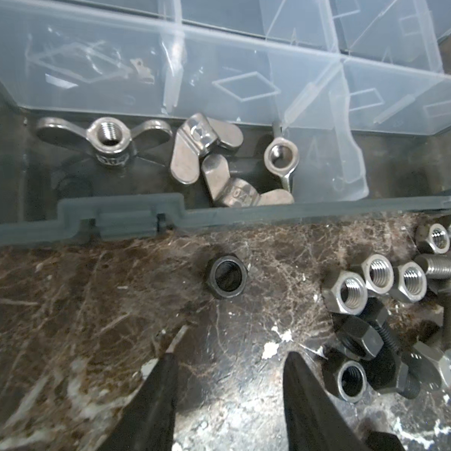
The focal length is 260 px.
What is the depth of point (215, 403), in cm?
12.9
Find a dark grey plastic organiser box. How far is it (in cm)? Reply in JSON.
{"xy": [9, 190], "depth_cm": 10.9}
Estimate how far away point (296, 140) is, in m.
0.151
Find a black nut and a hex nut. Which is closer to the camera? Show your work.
Black nut: at (226, 278), depth ≈ 13.6 cm
Hex nut: at (342, 286), depth ≈ 16.2 cm
Compare the depths: 13.6 < 16.2
Closer to the camera: black nut
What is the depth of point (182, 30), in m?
0.093
